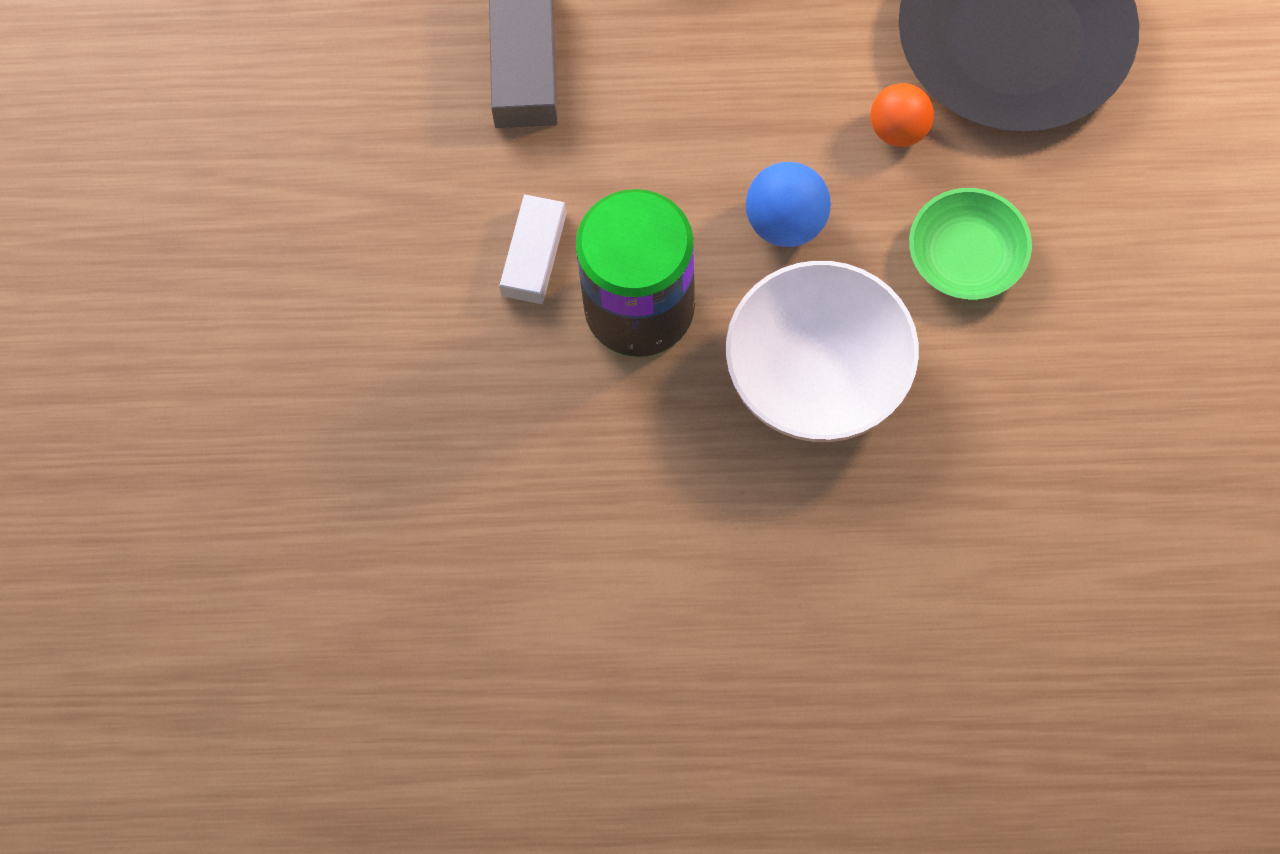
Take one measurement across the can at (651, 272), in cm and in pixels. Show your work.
Physical span ≈ 7.1 cm
Endpoints: (579, 274), (693, 271)
Apparent span = √((693 − 579)² + (274 − 271)²) = 114 px
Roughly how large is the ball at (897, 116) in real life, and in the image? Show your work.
Physical span ≈ 4.1 cm
Endpoints: (874, 128), (930, 101)
Apparent span = √((930 − 874)² + (128 − 101)²) = 62 px
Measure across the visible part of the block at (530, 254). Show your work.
Physical span ≈ 7.2 cm
Endpoints: (519, 299), (546, 199)
Apparent span = √((546 − 519)² + (299 − 199)²) = 104 px
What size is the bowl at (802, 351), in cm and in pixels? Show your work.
Physical span ≈ 12.4 cm
Endpoints: (726, 351), (917, 351)
Apparent span = 917 − 726 = 191 px
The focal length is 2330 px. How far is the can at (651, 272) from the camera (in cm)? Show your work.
Depth = focal length × physical span ÷ apparent span = 2330 × 7.1 ÷ 114 = 145.1 cm
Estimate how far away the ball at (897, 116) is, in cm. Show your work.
Depth = focal length × physical span ÷ apparent span = 2330 × 4.1 ÷ 62 = 154.1 cm
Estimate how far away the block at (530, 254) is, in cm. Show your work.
Depth = focal length × physical span ÷ apparent span = 2330 × 7.2 ÷ 104 = 161.3 cm
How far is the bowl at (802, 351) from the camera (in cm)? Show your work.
Depth = focal length × physical span ÷ apparent span = 2330 × 12.4 ÷ 191 = 151.3 cm
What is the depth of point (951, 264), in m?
1.564
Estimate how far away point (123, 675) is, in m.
1.489
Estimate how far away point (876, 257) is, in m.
1.572
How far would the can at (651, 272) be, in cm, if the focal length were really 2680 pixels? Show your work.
Depth = focal length × physical span ÷ apparent span = 2680 × 7.1 ÷ 114 = 166.9 cm
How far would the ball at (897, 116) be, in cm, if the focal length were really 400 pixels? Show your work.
Depth = focal length × physical span ÷ apparent span = 400 × 4.1 ÷ 62 = 26.5 cm
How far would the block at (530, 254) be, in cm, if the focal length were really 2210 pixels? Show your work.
Depth = focal length × physical span ÷ apparent span = 2210 × 7.2 ÷ 104 = 153.0 cm
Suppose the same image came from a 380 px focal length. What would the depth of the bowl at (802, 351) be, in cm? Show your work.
Depth = focal length × physical span ÷ apparent span = 380 × 12.4 ÷ 191 = 24.7 cm
